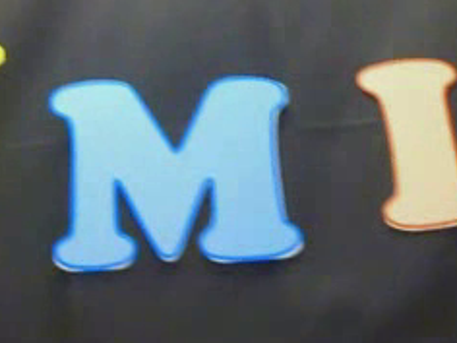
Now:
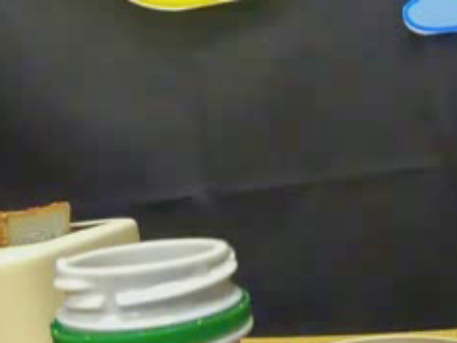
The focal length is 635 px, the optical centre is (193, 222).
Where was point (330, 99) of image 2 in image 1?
out of view
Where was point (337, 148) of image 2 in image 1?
out of view
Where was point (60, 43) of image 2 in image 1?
out of view
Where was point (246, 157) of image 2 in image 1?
out of view
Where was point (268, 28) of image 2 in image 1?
out of view
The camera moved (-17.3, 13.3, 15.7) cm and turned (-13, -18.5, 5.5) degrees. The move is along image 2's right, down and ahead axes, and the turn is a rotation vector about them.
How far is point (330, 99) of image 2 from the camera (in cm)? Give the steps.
Same point in image 1: out of view, so can't triangulate
Depth by eye ≈ 73.9 cm
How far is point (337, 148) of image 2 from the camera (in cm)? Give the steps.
Same point in image 1: out of view, so can't triangulate
Depth by eye ≈ 74.1 cm
